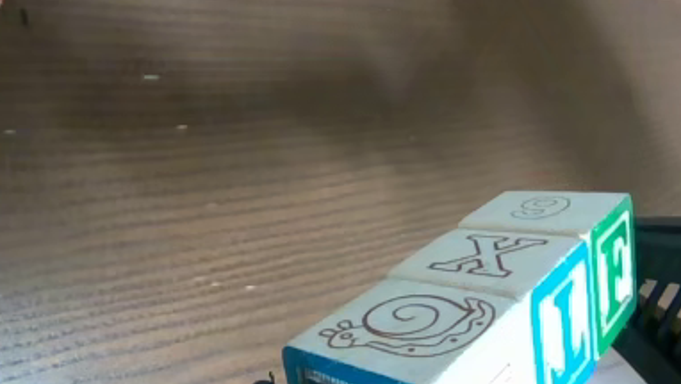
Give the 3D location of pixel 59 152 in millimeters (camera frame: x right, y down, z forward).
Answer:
(-78, -11, 155)

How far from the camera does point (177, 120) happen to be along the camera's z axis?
0.180 m

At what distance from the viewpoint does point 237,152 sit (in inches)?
7.64

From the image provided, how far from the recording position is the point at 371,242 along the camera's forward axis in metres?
0.235

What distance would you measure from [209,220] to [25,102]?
65 mm

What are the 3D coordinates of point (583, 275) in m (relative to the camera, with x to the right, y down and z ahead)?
(0.047, 0.016, 0.117)

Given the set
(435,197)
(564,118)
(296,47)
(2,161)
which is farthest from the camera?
(564,118)

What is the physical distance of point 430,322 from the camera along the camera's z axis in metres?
0.094

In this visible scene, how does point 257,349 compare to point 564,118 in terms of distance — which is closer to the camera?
point 257,349

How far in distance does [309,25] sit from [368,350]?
0.153 m

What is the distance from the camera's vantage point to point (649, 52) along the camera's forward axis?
408 millimetres

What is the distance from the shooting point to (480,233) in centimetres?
12.5

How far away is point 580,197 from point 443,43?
14.6cm

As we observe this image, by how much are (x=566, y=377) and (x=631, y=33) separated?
34.3 cm

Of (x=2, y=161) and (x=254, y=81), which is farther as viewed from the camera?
(x=254, y=81)

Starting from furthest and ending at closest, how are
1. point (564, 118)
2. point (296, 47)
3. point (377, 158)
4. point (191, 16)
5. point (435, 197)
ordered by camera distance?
point (564, 118) > point (435, 197) > point (377, 158) > point (296, 47) > point (191, 16)

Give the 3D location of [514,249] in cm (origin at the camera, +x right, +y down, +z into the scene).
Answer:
(3.3, 1.1, 11.4)

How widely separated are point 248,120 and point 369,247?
0.073 m

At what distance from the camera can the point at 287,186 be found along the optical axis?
0.207m

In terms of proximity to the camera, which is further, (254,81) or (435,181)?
(435,181)

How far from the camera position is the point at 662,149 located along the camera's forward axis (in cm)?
42.0

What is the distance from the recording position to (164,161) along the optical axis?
0.177 meters

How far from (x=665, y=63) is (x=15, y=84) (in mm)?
423
